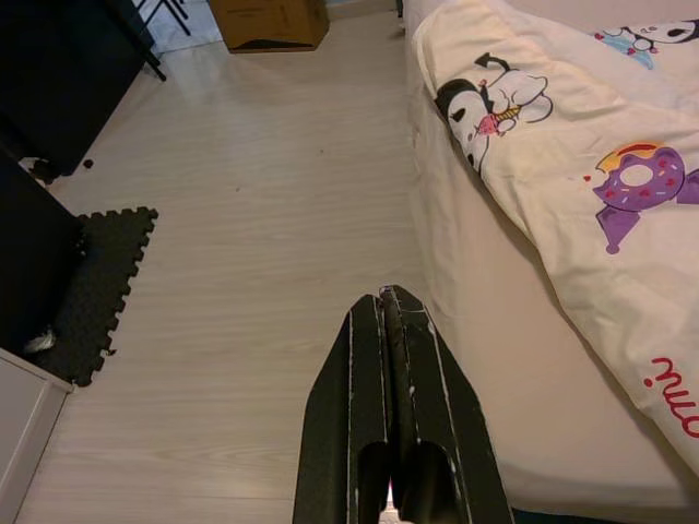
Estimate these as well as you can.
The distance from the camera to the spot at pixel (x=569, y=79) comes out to 52.1 cm.
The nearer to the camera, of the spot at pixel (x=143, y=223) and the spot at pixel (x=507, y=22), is the spot at pixel (x=507, y=22).
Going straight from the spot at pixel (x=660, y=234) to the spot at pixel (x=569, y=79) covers 21.9 cm.
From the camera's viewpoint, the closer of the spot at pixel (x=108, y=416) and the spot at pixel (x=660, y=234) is the spot at pixel (x=660, y=234).
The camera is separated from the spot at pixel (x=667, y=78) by 59.6 cm.
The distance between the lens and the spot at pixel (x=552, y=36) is 58.7 cm.
